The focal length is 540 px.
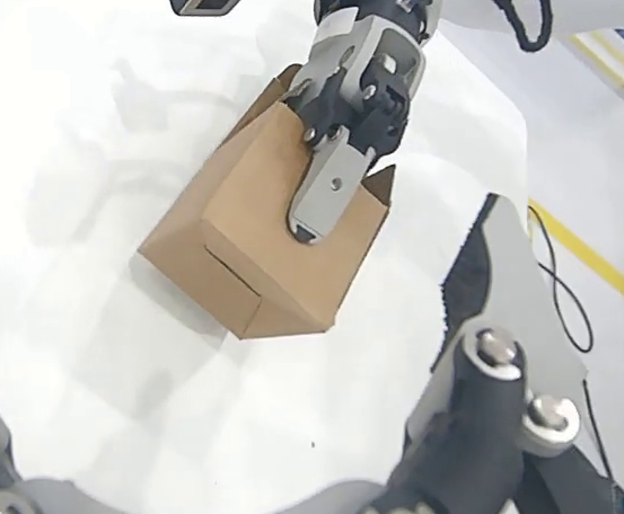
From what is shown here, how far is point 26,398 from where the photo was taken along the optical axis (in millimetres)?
240

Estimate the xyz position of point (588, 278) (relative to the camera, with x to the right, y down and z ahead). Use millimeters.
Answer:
(903, 64, 1983)

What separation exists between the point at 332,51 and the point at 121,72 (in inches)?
6.09

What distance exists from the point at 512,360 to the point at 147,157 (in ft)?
0.943

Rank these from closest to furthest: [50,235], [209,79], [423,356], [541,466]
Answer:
1. [541,466]
2. [50,235]
3. [209,79]
4. [423,356]

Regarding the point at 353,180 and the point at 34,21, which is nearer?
the point at 353,180

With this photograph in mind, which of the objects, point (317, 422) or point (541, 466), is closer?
point (541, 466)

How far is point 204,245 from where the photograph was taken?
9.43 inches

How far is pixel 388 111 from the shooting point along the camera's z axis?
9.97 inches

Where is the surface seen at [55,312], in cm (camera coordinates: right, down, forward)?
(-12.9, 3.0, 26.3)

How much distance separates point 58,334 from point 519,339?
0.228m

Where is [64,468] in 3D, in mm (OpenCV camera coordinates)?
(-111, 97, 242)

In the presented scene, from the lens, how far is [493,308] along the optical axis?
0.103 m

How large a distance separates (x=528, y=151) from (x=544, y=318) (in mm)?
2178

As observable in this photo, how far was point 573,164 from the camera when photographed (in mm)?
2271

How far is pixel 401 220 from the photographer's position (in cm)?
48.3

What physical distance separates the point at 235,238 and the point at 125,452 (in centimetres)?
12.1

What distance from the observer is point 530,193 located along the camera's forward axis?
1992 mm

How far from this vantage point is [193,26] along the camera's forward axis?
408mm

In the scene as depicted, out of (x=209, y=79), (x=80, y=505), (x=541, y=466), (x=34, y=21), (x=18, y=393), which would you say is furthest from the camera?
(x=209, y=79)

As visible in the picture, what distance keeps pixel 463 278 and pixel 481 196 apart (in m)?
0.498

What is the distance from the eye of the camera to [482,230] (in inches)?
4.64

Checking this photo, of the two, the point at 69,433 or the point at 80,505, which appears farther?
the point at 69,433
